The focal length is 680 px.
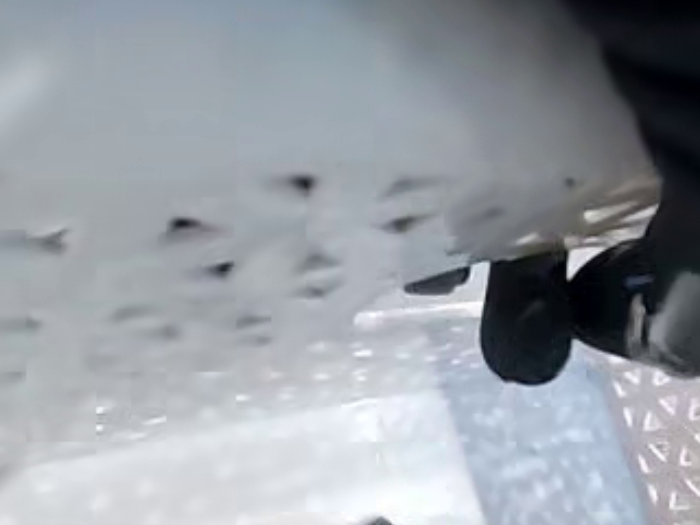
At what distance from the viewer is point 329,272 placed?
0.10 meters

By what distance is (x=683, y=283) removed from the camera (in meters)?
0.09

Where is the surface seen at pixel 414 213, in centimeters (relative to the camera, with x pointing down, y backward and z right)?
(-0.6, -7.8, 0.7)

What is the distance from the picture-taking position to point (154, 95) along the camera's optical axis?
0.05 metres

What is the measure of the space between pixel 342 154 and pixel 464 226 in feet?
0.09

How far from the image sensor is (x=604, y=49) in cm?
6.3

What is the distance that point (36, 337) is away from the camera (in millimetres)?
93

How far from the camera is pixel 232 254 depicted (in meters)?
0.08

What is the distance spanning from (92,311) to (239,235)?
1.06 inches

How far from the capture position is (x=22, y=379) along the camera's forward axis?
11.8 centimetres

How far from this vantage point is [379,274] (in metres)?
0.10

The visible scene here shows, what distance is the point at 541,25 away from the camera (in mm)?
61

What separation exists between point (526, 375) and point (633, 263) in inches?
1.12

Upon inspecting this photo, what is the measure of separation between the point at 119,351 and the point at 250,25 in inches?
3.16

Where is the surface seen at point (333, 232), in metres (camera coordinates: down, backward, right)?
(-0.003, -0.080, -0.002)

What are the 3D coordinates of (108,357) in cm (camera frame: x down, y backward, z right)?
(1.6, -11.8, -4.1)

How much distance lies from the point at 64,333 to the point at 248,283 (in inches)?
1.05
